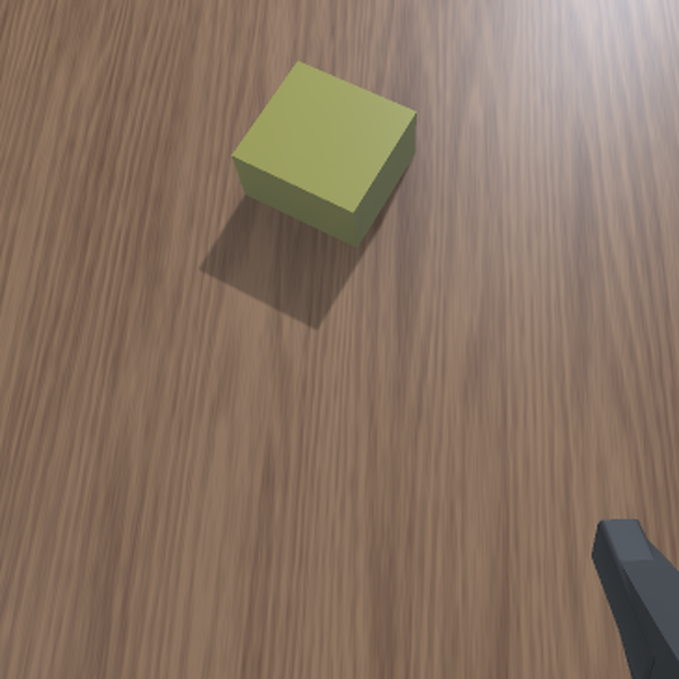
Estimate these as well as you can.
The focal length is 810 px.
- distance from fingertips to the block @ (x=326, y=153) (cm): 23.1
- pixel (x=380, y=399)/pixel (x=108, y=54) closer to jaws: pixel (x=380, y=399)
